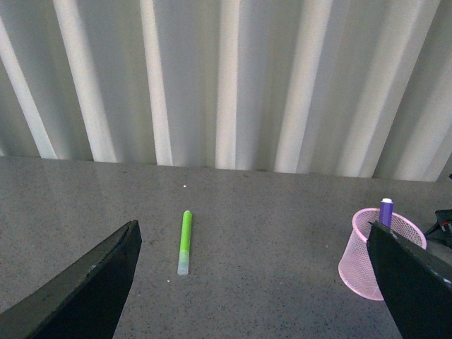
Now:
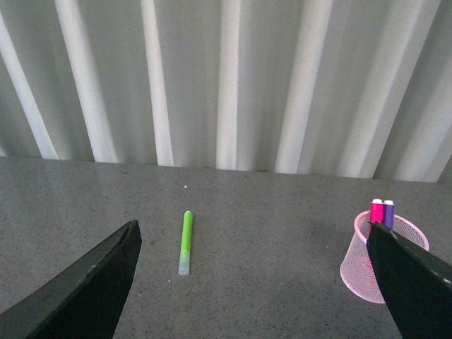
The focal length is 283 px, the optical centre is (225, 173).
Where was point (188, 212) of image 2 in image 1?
[188, 212]
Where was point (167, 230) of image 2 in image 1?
[166, 230]
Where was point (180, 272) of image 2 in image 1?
[179, 272]
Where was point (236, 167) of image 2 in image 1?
[236, 167]
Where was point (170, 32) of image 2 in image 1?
[169, 32]
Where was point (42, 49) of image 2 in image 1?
[40, 49]
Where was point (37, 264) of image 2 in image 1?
[36, 264]
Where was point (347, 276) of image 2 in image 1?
[346, 275]
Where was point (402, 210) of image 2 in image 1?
[401, 209]
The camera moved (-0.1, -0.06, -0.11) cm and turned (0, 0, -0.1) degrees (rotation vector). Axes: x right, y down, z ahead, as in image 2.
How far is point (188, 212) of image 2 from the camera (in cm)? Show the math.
Match in image 1: (188, 212)
Lens distortion: small
Without the rotation = (188, 212) rotated by (0, 0, 0.1) degrees = (188, 212)
Parallax in x = 188 - 188 = 0 px, too small to triangulate
Estimated depth: about 51.5 cm
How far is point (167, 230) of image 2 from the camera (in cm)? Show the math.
Match in image 1: (166, 230)
Lens distortion: small
Without the rotation = (166, 230) rotated by (0, 0, 0.1) degrees = (166, 230)
Parallax in x = 166 - 167 = -1 px, too small to triangulate
Estimated depth: about 49.4 cm
